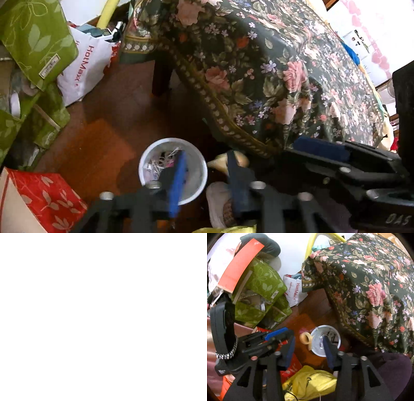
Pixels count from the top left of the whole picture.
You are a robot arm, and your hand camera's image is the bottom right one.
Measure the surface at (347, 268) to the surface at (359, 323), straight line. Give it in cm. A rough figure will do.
Just about 17 centimeters.
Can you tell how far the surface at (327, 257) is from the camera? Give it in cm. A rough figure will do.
The camera is 20 centimeters from the surface at (327, 257).
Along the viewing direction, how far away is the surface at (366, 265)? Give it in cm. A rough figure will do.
The camera is 14 centimeters from the surface at (366, 265).
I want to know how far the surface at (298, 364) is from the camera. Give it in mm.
It's roughly 590 millimeters from the lens.
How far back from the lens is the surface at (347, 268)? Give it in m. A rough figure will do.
Around 0.17 meters.
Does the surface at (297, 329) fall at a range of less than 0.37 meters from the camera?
no
